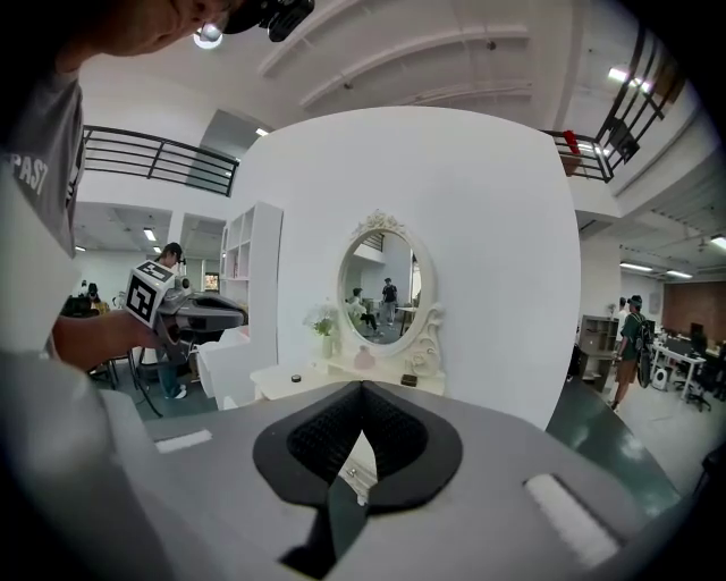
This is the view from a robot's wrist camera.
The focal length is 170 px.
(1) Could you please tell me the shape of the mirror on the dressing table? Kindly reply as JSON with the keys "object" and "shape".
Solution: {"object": "mirror", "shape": "oval"}
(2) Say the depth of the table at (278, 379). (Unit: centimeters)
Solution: 78.5 cm, roughly.
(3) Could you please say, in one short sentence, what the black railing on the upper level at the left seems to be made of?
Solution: The black railing seems to be made of metal.
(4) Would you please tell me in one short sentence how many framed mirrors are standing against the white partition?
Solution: There is one framed mirror against the white partition.
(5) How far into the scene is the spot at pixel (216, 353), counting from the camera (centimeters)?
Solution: I'd estimate 99.9 cm.
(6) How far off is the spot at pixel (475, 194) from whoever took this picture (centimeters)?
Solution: 61.1 cm, roughly.
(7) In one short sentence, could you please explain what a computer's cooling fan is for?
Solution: A cooling fan moves air through a computer to keep its parts from overheating.
